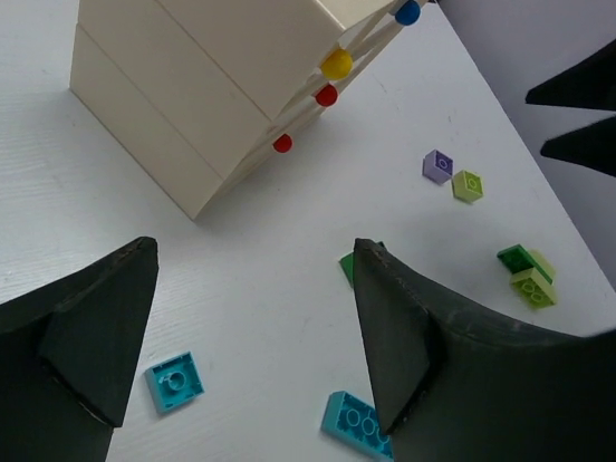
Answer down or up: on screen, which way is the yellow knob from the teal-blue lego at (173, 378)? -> up
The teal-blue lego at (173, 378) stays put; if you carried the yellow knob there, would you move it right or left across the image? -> left
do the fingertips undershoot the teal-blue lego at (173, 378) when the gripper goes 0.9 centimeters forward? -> yes
